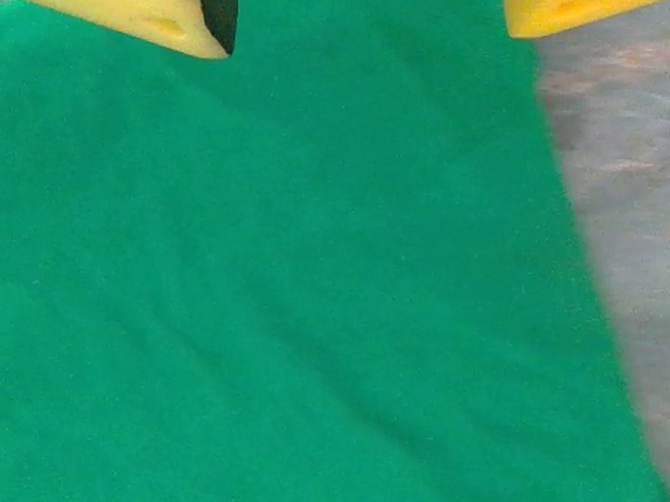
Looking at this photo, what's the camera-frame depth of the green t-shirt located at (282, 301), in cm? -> 20.8 centimetres
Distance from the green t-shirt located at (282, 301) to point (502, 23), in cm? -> 11.8 centimetres
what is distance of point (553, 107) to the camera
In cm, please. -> 18.0 centimetres
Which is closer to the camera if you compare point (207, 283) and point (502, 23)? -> point (502, 23)
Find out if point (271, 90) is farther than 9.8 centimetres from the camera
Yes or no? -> yes
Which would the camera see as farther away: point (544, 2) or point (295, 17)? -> point (295, 17)
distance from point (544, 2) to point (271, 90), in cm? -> 13.9 centimetres
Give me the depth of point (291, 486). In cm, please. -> 21.1 centimetres
